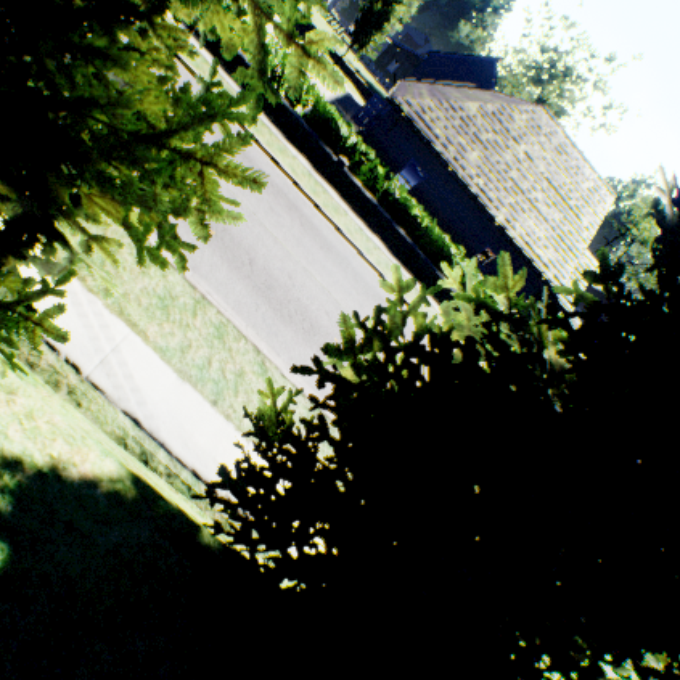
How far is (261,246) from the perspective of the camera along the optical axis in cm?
1161

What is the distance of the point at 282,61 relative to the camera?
60.7 ft

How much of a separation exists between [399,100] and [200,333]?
1658 centimetres

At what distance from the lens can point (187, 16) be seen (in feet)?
9.04

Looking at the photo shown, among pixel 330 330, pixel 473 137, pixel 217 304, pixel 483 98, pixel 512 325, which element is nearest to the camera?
pixel 512 325

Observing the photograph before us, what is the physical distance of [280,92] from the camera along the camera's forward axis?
19676mm

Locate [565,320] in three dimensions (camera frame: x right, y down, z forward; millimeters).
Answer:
(1277, -116, 3139)

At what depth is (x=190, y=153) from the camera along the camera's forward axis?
78.2 inches

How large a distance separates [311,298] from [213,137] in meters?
5.33

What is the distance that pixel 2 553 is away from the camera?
10.5 feet

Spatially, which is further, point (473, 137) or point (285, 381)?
point (473, 137)

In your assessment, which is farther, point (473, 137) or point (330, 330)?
point (473, 137)

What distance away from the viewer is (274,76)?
60.9 feet

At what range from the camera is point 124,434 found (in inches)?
223

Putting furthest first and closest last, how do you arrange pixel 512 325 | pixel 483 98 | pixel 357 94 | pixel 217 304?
pixel 357 94, pixel 483 98, pixel 217 304, pixel 512 325

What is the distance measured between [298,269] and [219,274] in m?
3.26

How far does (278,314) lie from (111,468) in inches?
253

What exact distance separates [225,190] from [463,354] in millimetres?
9654

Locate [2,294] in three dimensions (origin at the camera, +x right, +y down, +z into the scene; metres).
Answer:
(-1.87, -0.25, 2.65)

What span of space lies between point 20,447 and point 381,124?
20.4m

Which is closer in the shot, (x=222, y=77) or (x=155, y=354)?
(x=155, y=354)

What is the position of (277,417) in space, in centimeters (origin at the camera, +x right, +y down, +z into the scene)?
(-49, 58, 388)

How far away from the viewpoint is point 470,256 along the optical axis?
23.4 m
